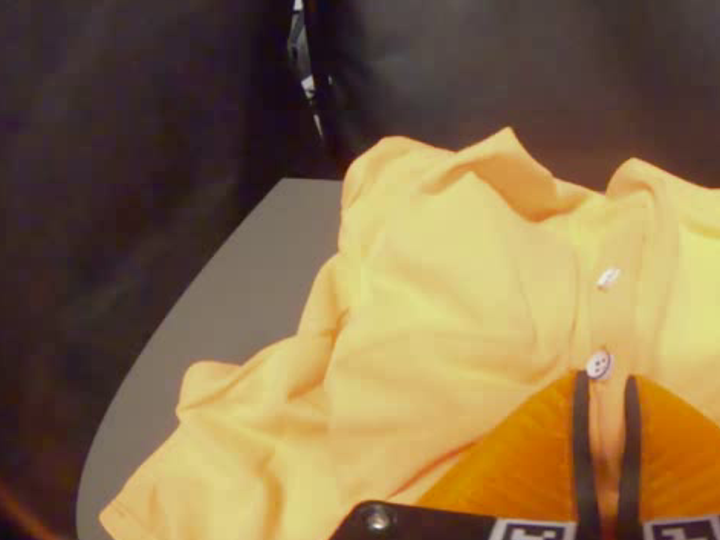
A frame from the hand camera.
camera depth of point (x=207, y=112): 355 mm
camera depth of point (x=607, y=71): 380 mm
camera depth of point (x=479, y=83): 441 mm
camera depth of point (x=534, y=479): 93 mm
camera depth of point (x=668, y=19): 318 mm
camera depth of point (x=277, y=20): 370 mm
